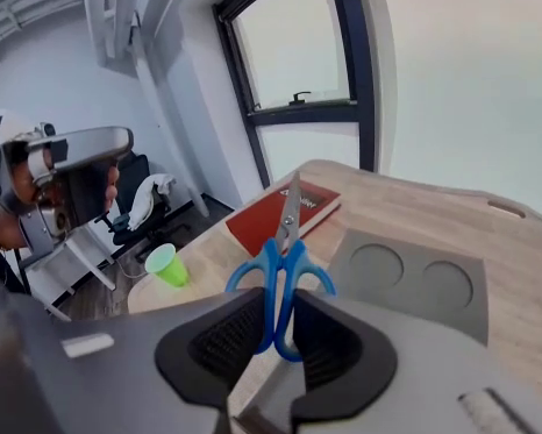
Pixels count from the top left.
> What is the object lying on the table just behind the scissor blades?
A red book
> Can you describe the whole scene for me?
A gripper with black fingers holds blue-handled scissors upright in front of a light wooden table with a red book, a green cup and a grey mat with two round recesses. Behind the table are pale walls and a dark-framed window. On the left, a hand holds a device near a dark chair with a light cloth draped over it.
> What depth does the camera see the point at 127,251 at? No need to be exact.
1.85 m
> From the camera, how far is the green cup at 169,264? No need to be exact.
0.32 m
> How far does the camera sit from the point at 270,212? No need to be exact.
0.43 m
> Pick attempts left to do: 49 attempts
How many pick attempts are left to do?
There are 49 attempts left to do.
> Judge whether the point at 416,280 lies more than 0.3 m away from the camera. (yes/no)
No
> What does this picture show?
A black-fingered gripper holds a pair of blue-handled scissors over a wooden table in a bright room.
